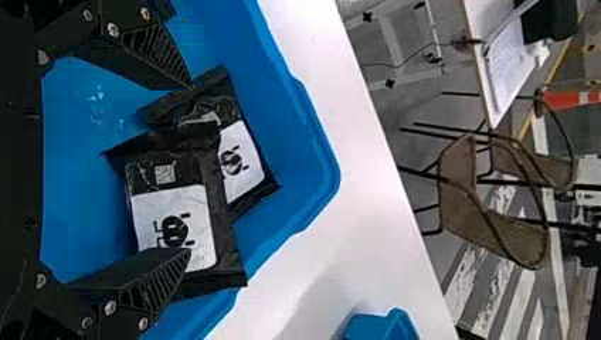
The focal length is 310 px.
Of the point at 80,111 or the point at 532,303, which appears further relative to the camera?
the point at 532,303

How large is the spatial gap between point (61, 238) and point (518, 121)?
171.78 inches

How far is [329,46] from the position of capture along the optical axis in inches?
16.51

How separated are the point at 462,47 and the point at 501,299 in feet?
10.285

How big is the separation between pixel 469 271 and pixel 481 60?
2.389 m

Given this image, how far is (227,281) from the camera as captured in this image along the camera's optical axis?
0.823ft

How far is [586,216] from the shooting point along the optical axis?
5.210m

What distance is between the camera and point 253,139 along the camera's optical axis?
12.48 inches

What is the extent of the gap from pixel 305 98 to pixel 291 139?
4.7 centimetres

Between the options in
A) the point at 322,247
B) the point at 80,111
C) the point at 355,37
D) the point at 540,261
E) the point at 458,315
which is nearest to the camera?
the point at 80,111

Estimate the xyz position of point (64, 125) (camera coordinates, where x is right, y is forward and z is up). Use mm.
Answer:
(-177, 228, 33)

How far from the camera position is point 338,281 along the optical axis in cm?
44.4

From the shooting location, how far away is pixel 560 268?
196.71 inches

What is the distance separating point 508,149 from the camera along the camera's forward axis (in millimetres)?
1526

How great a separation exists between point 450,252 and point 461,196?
1.102 metres

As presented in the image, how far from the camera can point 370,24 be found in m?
1.700

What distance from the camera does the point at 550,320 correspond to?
15.273ft

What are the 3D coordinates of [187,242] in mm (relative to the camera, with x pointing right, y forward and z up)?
(-89, 242, -59)

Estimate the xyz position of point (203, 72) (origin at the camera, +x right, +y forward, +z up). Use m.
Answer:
(-0.094, 0.295, 0.093)

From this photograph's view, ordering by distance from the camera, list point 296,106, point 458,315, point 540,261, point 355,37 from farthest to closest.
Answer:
point 458,315 → point 355,37 → point 540,261 → point 296,106

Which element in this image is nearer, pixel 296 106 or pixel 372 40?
pixel 296 106

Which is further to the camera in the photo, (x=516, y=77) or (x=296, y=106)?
(x=516, y=77)

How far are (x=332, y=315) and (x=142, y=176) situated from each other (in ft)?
1.092
